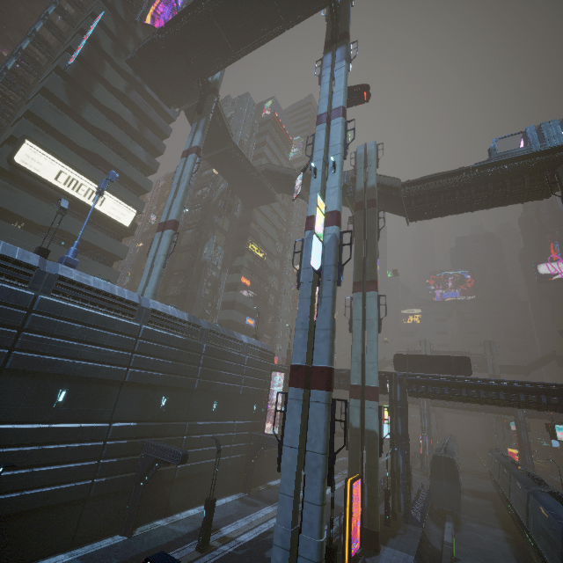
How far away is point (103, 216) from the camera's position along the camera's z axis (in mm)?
28531

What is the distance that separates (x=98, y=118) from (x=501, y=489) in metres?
59.9

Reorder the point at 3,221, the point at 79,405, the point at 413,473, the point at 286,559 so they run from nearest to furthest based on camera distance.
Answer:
the point at 286,559, the point at 79,405, the point at 3,221, the point at 413,473

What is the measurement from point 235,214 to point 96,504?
41388 mm

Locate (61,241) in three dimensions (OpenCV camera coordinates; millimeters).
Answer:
(-20757, -3770, 26516)

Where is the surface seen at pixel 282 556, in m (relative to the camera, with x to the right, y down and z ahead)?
(0.05, 11.04, 11.30)

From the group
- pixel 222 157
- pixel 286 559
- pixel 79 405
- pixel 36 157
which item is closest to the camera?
pixel 286 559

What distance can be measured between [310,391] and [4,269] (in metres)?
15.9

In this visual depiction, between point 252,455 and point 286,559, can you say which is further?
point 252,455

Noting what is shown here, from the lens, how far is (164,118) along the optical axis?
37.9 m

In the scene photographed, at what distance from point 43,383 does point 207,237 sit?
3028 cm

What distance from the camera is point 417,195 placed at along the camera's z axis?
2884 cm

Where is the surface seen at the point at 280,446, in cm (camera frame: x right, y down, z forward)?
(-6, 781, 1334)

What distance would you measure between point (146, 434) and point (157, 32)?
37790 mm

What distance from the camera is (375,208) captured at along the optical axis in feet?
92.5

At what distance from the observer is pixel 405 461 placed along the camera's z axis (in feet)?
82.6

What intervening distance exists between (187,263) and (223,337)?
19.6 meters

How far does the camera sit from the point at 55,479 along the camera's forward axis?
14203 mm

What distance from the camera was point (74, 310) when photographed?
15562mm

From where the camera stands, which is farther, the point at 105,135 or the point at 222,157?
the point at 222,157

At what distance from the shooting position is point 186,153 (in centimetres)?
2920

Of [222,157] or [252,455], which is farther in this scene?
[222,157]

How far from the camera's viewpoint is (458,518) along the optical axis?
29.9m
